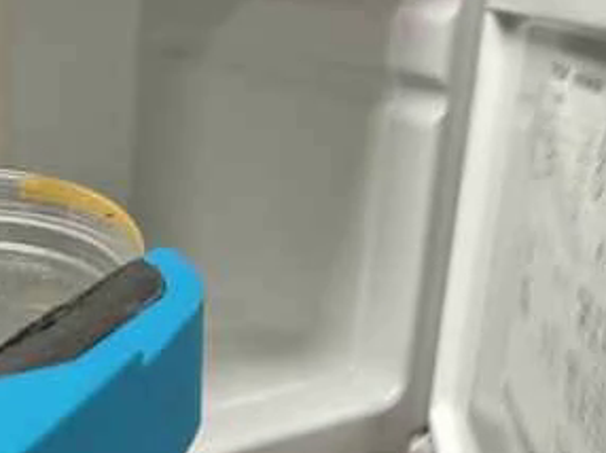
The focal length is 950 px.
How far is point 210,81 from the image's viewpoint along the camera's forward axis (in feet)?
1.747

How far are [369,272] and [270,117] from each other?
102mm

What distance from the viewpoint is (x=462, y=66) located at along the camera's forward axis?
1.281 feet

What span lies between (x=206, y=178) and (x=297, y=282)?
0.094 metres

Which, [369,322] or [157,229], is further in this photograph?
[157,229]

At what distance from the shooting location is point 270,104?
1.623 feet

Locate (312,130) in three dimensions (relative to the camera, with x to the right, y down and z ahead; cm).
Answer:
(0.5, -4.8, 47.3)

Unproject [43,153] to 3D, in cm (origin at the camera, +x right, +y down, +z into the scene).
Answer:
(-15.6, -4.4, 57.2)

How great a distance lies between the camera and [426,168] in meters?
0.413

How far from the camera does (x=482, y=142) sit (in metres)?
0.383

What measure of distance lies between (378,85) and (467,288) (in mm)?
103

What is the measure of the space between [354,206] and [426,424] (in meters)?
0.107

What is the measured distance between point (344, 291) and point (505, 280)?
0.392 ft

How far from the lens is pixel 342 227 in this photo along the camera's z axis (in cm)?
46.2

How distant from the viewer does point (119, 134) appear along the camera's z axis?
0.592 metres

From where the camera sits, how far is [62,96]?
0.567 m

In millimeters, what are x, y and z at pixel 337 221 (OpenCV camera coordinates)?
(17, -3, 464)

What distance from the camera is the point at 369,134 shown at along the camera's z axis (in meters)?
0.442

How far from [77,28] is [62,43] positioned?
0.012 meters
